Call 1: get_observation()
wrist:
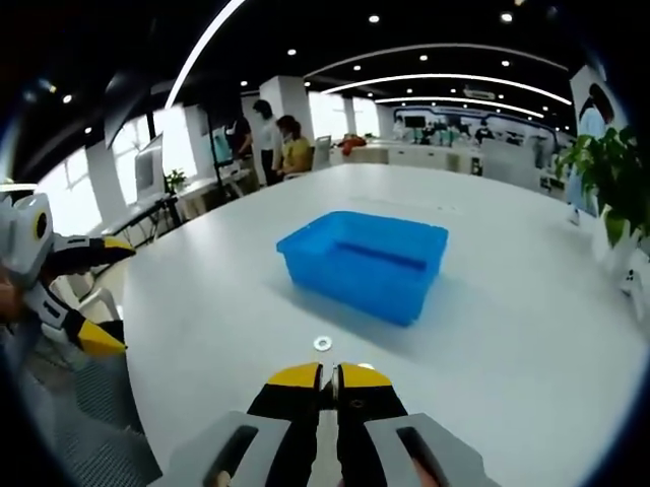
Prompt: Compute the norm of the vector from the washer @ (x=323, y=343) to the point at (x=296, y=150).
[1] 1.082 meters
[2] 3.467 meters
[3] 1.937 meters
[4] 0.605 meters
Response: 3

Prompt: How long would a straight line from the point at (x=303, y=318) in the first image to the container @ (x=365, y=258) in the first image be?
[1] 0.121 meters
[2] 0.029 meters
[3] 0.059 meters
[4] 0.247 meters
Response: 1

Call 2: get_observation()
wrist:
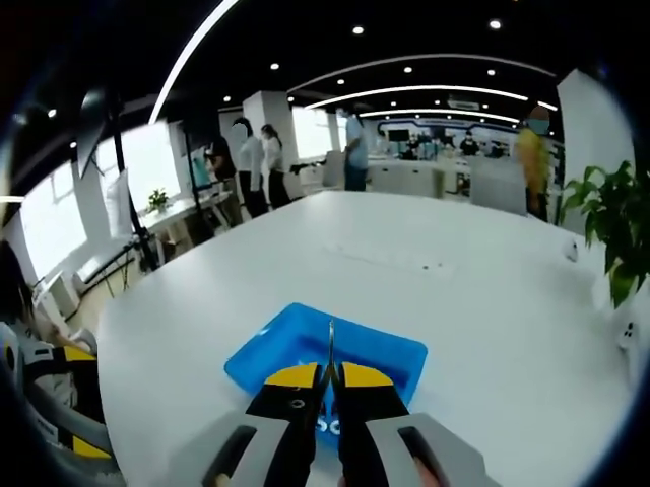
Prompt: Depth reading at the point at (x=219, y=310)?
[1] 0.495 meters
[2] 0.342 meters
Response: 2

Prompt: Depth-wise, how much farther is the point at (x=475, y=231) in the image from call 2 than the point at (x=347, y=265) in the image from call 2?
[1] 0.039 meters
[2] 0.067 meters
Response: 2

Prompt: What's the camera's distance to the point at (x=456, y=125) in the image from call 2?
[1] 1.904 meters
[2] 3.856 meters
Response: 2

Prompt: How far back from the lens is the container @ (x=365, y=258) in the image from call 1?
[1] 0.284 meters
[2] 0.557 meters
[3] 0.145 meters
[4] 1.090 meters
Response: 1

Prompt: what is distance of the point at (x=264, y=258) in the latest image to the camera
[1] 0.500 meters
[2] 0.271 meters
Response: 1

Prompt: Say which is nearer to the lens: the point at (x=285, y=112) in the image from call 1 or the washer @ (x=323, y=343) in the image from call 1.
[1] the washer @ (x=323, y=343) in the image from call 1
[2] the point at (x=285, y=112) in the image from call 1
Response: 1

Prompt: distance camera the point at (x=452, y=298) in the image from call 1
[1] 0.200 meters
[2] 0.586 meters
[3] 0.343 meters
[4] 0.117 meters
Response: 1

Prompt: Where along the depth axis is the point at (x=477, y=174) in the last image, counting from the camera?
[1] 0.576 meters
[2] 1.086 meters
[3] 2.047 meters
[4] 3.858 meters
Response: 2

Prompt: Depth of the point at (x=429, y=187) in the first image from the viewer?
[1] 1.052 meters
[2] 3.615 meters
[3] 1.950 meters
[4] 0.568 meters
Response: 4

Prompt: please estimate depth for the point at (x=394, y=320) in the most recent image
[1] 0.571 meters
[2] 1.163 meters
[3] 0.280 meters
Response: 3

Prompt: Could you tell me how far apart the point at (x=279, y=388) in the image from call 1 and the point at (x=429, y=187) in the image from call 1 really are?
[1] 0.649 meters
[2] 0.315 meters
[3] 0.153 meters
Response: 1

